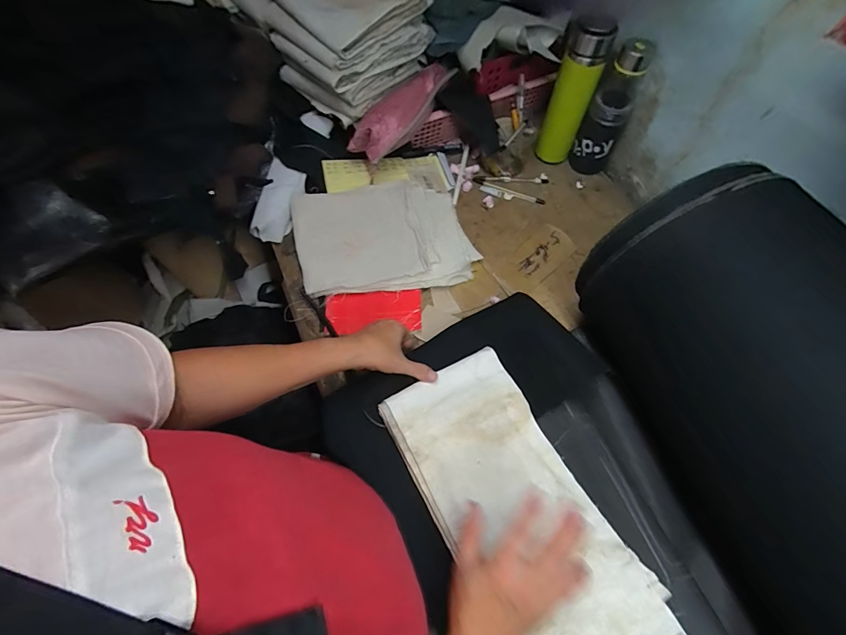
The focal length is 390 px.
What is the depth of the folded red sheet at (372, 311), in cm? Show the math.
Endpoints: (324, 313), (422, 308)
Physical size ≈ 15.0 cm
Apparent size = √((422 - 324)² + (313 - 308)²) = 98 px
Distance = focal length × physical size / apparent size = 390 × 15.0 / 98 = 59.7 cm
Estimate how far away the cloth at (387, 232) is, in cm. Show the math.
Endpoints: (299, 265), (476, 249)
Physical size ≈ 29.5 cm
Apparent size = √((476 - 299)² + (265 - 249)²) = 178 px
Distance = focal length × physical size / apparent size = 390 × 29.5 / 178 = 64.6 cm
